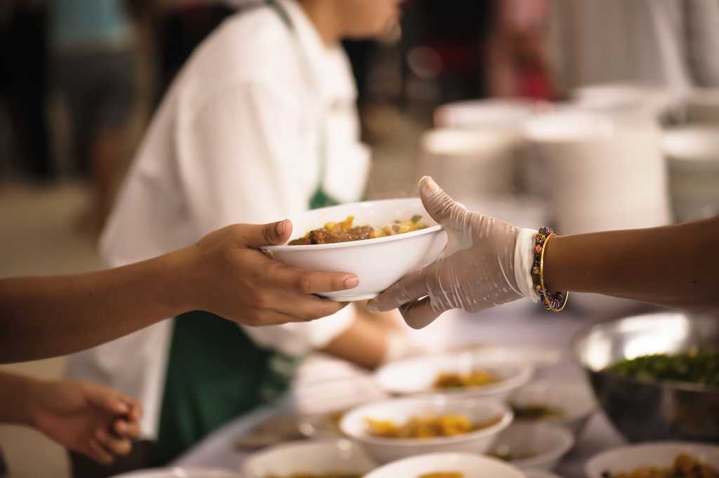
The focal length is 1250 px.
How far is the white ceramic bowl at (366, 252) from where the picture was taken? [cm] Tell me briefly.
It's about 107.2 cm away.
Work out how far the spot at pixel (10, 308) is from the beaded bracelet at (539, 274). [cm] Tell me briefly.
About 49.3 cm, straight-line.
Estimate the distance that separates the white latex glove at (463, 264) and the white ceramic bowl at (366, 252). [cm] Tell me briefly.
Approximately 10.0 cm.
Tell me the distance from the viewpoint to the beaded bracelet at (539, 274). [cm] Tell me briefly.
The depth is 109.2 cm.
